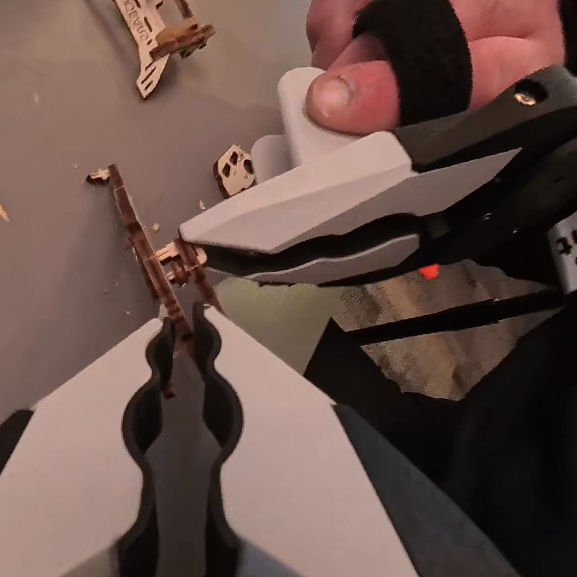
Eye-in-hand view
(1) What's the z-distance of the point at (x=32, y=319) from the camera? Round it.
Solution: 15 cm
(2) closer to camera: the point at (x=217, y=235) or the point at (x=66, y=504)?
Solution: the point at (x=66, y=504)
(3) How far does the camera sit from the point at (x=446, y=511)? Round it.
Solution: 8 cm
(4) How far from the camera would you say the point at (x=42, y=122) is? Round it.
Solution: 18 cm
(5) What distance separates the point at (x=145, y=32) from the camera? Round it.
Solution: 22 cm
(6) Work out how far the point at (x=555, y=247) is from the camera's viewpoint. Round it.
Solution: 23 cm
